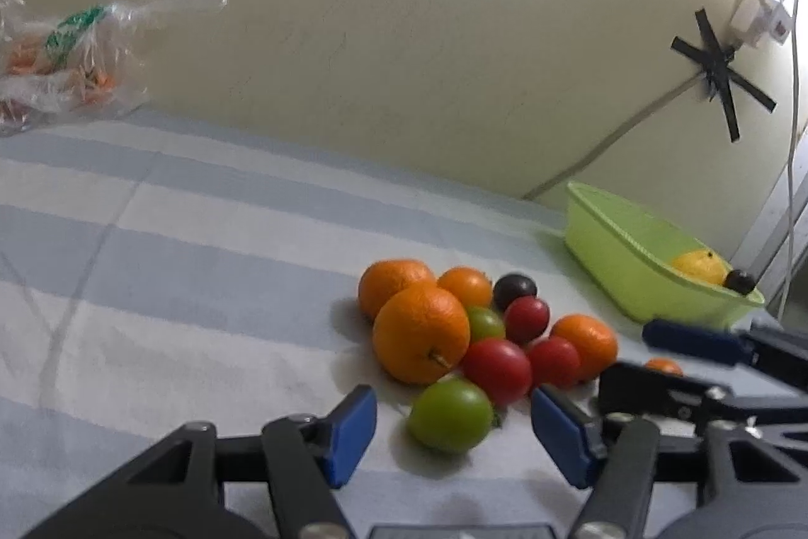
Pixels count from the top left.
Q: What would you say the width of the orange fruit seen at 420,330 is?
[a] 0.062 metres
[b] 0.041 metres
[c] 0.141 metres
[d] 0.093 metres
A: [b]
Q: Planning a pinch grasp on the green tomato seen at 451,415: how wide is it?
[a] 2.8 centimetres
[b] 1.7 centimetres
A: [a]
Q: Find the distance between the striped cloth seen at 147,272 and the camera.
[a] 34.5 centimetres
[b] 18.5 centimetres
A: [b]
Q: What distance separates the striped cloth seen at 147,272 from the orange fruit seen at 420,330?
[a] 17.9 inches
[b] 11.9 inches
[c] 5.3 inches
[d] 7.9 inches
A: [c]
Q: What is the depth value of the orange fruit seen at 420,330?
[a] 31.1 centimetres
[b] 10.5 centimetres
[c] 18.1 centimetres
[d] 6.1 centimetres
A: [c]
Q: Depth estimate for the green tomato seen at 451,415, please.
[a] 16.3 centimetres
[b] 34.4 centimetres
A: [a]
